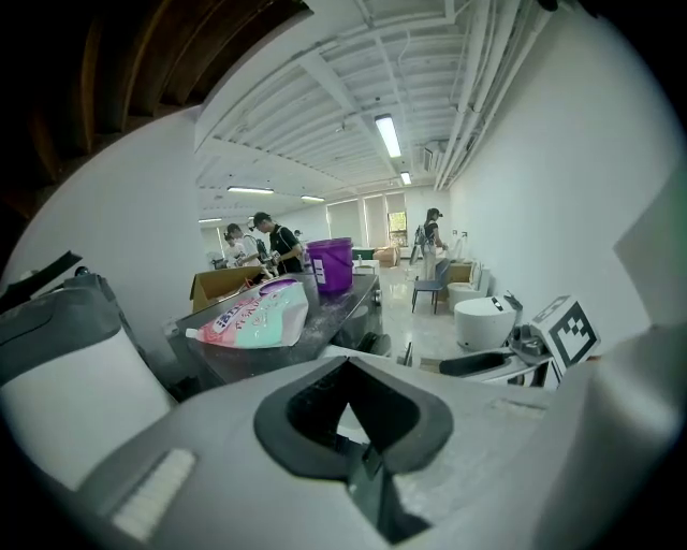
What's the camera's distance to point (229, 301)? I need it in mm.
About 538 millimetres
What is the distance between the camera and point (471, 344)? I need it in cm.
About 136.1 centimetres
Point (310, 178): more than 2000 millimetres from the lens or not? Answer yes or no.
Yes
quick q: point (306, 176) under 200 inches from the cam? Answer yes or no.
Yes
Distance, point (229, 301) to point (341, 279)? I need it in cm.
About 43.8 centimetres
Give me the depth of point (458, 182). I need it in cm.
About 301.1 centimetres
